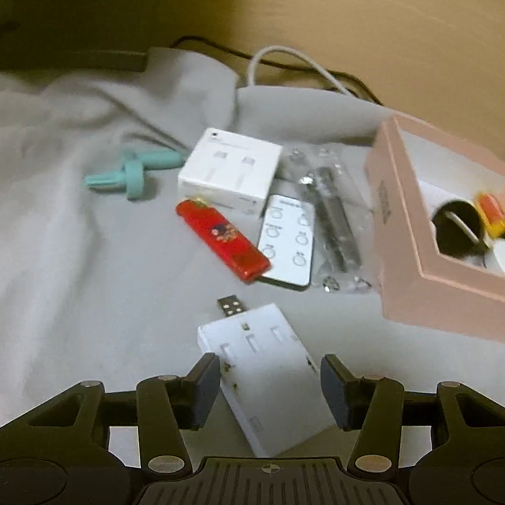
For my lab report, what is the width of the red lighter located at [221, 239], in millimetres? Answer in a sentence.
Answer: The estimated width of the red lighter located at [221, 239] is 23 mm.
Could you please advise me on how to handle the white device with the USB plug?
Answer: Hold it gently by its white body and avoid putting pressure on the metal plug.
Which has more distance from the camera: the pink box located at [474, 268] or the red lighter located at [221, 239]? Answer in a sentence.
Answer: Comparing the pink box located at [474, 268] and the red lighter located at [221, 239], the more distant object is the red lighter.
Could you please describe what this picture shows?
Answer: A black two-fingered gripper is positioned over a light grey cloth holding a white device with a USB plug, a small white box, a red lighter-like item, a white remote, a clear plastic bag, a teal object and an open pink box.
What would you say the width of the white remote located at [286, 239] is, in millimetres? Answer in a sentence.
Answer: Edge to edge, the white remote located at [286, 239] spans 40 mm.
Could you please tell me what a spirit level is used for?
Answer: A spirit level is used to check whether a surface is perfectly horizontal or vertical.
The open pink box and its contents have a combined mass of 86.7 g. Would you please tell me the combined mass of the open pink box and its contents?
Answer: The open pink box and its contents have a combined mass of 86.7 g.
